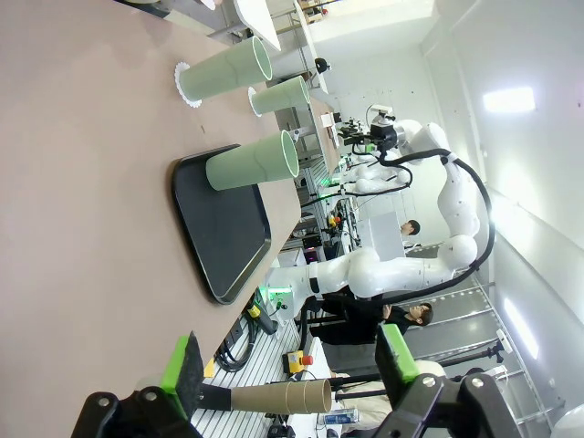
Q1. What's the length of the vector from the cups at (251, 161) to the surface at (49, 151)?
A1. 340 mm

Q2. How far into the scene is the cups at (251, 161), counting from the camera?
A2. 561 mm

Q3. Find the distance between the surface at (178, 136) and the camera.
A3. 531 mm

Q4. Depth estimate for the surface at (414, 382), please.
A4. 85 mm

